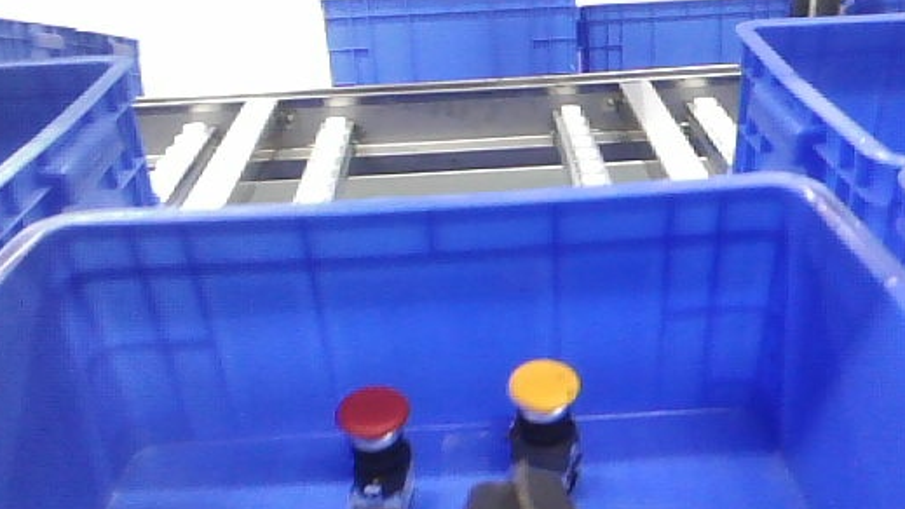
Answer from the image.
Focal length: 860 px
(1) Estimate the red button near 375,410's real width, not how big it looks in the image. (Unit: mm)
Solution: 38 mm
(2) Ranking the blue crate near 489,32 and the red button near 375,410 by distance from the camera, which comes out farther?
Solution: the blue crate
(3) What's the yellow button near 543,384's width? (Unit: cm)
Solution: 3.8 cm
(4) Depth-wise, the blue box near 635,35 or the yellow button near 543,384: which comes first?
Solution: the yellow button
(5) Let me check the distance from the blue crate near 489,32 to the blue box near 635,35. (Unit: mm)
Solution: 497 mm
